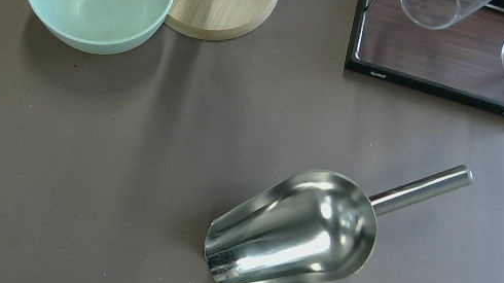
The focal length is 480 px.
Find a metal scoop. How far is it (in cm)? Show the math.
Location: (303, 235)
Endpoints: (211, 270), (467, 168)
Apparent span = sqrt((467 - 211)^2 + (270 - 168)^2) = 276 px
Real span: about 24.0 cm
Depth = focal length * real span / apparent span = 480 * 24.0 / 276 = 41.7 cm
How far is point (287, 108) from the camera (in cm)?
47.7
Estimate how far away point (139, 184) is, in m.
0.441
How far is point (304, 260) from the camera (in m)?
0.413
